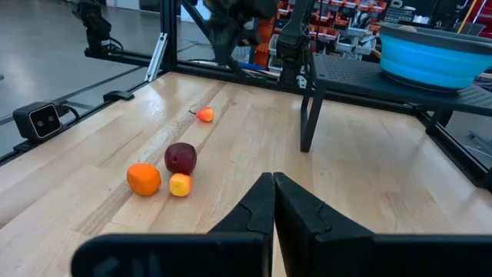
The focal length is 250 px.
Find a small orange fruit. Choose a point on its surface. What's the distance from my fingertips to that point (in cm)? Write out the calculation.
Where the fingertips would meet: at (271, 182), depth: about 10.9 cm
Small orange fruit: at (142, 173), depth: about 30.4 cm
Forward = object depth - fingertip depth = 30.4 - 10.9 = 19.5 cm
Right of the fingertips: about -13.9 cm
Down from the fingertips: about 2.3 cm
Total distance = sqrt(forward^2 + right^2 + down^2) = sqrt(19.5^2 + (-13.9)^2 + 2.3^2) = 24.1 cm
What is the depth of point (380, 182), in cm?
40.7
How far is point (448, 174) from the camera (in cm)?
45.6
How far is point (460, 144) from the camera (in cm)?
52.4
